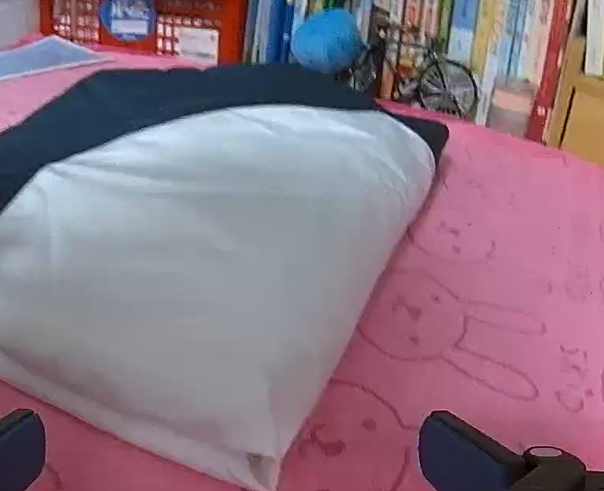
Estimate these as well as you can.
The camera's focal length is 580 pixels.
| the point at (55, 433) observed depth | 19.3 cm |
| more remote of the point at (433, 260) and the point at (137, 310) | The point at (433, 260) |
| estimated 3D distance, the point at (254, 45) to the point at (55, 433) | 56.3 cm |
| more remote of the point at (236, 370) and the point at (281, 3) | The point at (281, 3) |
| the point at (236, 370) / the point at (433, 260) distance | 18.4 cm |
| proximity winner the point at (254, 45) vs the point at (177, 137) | The point at (177, 137) |
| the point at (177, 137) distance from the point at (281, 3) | 39.3 cm |
